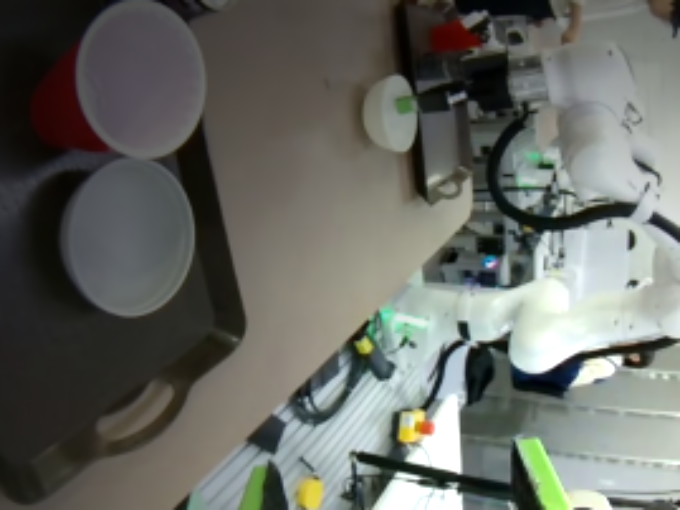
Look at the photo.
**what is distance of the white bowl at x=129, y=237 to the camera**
38.0 centimeters

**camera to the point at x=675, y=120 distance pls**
408.8 centimeters

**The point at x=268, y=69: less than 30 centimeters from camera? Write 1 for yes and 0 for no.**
0

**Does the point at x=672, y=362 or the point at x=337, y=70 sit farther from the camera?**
The point at x=672, y=362

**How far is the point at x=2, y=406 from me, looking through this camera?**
29.8 centimeters

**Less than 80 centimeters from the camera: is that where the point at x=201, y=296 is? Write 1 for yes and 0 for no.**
1

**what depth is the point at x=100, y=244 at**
36.2 centimeters

